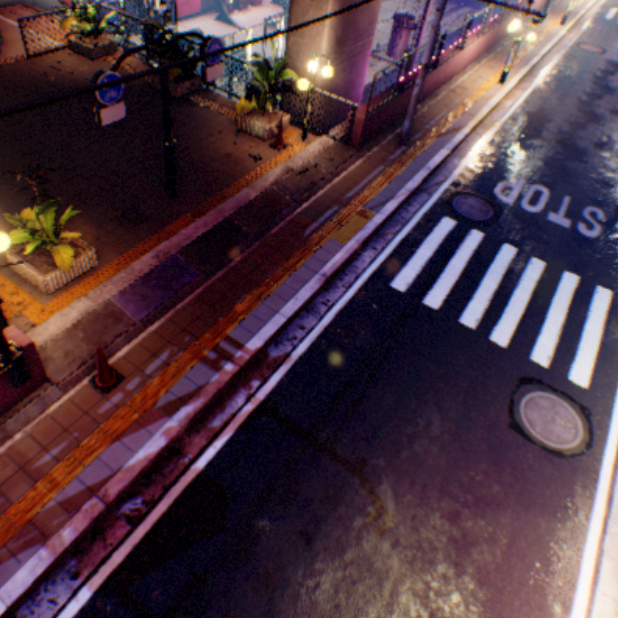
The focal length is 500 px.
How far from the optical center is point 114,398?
7.80m

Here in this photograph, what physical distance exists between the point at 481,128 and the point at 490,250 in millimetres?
6404

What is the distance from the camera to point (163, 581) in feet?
21.4

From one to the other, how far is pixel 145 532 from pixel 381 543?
10.3 feet

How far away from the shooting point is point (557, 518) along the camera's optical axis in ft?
25.3

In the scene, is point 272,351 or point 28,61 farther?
point 28,61

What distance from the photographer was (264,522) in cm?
714

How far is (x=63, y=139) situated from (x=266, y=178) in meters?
5.18

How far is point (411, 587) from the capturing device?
6864mm

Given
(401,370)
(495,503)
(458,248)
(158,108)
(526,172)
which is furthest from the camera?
(526,172)

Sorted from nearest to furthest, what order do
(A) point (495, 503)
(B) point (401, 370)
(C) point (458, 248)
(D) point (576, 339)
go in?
(A) point (495, 503) → (B) point (401, 370) → (D) point (576, 339) → (C) point (458, 248)

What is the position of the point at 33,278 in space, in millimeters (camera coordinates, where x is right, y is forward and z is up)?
(-4768, 8558, 565)

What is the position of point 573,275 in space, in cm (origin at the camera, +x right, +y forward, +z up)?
(607, 1154, 83)

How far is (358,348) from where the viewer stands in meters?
9.32

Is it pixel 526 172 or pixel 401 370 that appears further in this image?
pixel 526 172

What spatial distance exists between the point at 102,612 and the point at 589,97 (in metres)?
22.1

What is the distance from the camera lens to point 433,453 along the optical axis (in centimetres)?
814

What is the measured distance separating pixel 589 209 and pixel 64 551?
45.9 feet

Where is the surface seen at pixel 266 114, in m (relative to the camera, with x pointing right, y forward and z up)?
(-1.19, 13.26, 5.40)

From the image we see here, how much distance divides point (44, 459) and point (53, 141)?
27.2 feet

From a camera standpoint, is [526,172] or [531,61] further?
[531,61]

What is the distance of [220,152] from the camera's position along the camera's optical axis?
12464mm

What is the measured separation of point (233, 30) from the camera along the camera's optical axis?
3498 centimetres
